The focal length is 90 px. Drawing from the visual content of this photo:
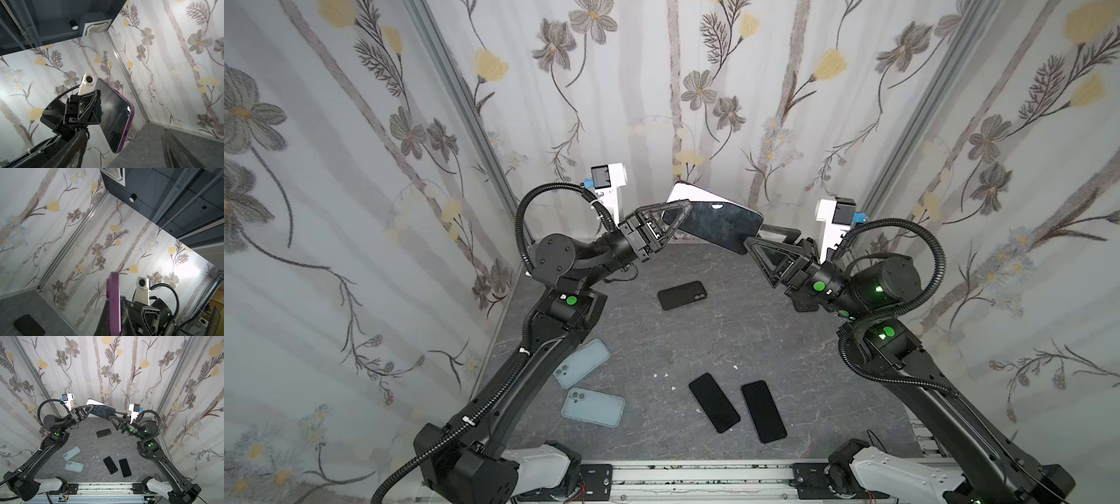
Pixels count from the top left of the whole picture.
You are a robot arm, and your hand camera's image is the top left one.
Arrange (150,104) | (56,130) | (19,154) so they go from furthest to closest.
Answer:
1. (150,104)
2. (19,154)
3. (56,130)

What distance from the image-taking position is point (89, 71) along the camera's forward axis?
82.0cm

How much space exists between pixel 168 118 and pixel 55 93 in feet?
2.88

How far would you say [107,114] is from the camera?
6.89 inches

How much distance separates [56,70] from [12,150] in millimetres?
472

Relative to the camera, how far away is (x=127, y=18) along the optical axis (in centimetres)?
67.4

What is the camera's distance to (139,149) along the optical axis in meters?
0.71

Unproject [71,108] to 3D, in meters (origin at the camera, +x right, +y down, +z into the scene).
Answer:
(-0.102, 0.058, 0.263)

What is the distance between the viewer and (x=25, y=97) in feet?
2.12

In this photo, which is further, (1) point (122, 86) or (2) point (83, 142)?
(1) point (122, 86)

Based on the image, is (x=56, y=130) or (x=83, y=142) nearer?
(x=83, y=142)

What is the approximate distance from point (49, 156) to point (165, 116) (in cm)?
78.5

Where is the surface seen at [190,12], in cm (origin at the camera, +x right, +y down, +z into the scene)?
(35.9, -30.9, 38.3)

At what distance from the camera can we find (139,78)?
840mm

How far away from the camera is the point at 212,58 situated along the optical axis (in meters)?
0.38

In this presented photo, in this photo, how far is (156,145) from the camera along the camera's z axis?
651 mm

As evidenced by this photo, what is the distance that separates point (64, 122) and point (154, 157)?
630mm
